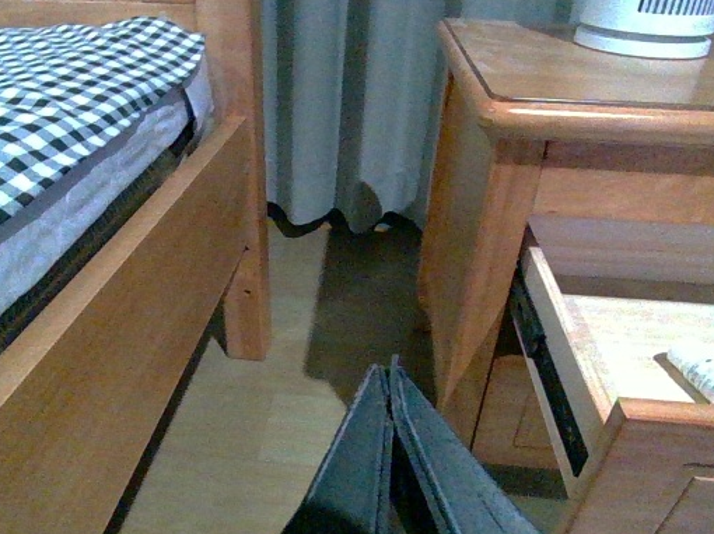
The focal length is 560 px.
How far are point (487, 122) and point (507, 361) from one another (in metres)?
0.22

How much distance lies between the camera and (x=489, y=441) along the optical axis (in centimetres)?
55.6

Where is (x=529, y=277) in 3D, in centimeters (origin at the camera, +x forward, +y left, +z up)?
(43.0, -13.1, -0.8)

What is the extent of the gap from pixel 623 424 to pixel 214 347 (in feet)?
2.17

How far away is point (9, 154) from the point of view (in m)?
0.29

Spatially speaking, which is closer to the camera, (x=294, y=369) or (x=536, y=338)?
(x=536, y=338)

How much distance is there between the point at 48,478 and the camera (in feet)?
0.93

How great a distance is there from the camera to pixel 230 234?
2.055 ft

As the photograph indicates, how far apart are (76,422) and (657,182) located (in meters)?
0.42

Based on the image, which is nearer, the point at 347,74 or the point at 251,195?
the point at 251,195

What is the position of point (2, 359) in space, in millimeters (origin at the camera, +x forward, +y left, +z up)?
(267, 176, -46)

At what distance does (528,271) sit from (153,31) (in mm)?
411

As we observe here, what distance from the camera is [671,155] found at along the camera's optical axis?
15.75 inches

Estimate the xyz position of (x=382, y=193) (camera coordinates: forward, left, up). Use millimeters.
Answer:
(1033, -47, 135)

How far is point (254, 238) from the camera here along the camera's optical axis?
2.336 feet

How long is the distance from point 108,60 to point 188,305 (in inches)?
8.58

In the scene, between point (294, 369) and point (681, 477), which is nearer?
point (681, 477)

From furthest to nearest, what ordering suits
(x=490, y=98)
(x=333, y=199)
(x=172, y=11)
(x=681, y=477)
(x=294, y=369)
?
(x=333, y=199)
(x=294, y=369)
(x=172, y=11)
(x=490, y=98)
(x=681, y=477)

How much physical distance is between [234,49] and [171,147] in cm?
16.7

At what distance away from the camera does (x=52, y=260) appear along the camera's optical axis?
0.31 m

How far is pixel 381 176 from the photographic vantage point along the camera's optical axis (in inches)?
39.99

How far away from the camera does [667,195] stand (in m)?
0.42

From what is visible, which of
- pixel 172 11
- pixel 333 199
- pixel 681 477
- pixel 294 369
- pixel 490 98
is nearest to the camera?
pixel 681 477
